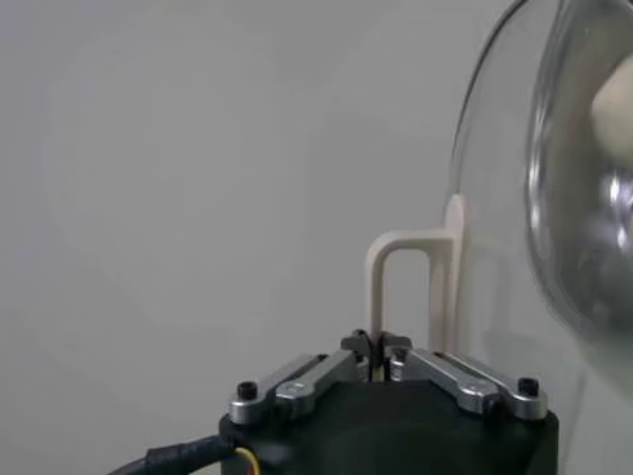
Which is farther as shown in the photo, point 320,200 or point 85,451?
point 85,451

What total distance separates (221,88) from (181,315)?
316mm

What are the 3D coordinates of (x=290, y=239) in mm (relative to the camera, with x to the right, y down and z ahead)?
(-34, 3, 588)

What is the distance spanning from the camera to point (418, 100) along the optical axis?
1.779ft

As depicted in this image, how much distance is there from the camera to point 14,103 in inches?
23.12

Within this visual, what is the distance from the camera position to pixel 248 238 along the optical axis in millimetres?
593

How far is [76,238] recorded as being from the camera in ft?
2.002

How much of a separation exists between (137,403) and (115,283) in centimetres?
18.3

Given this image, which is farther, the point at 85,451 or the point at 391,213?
the point at 85,451

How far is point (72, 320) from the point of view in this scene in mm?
629

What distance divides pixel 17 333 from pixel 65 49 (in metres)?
0.398

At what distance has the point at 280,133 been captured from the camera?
56.9 centimetres

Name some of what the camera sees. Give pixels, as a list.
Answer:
- glass (516,220)

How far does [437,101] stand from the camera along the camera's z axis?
0.539 m

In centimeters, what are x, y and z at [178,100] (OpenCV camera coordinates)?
(-18.0, -18.0, 57.4)

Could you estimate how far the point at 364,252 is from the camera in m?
0.580

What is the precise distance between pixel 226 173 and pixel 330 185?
14.1cm

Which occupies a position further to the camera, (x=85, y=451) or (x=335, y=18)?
(x=85, y=451)
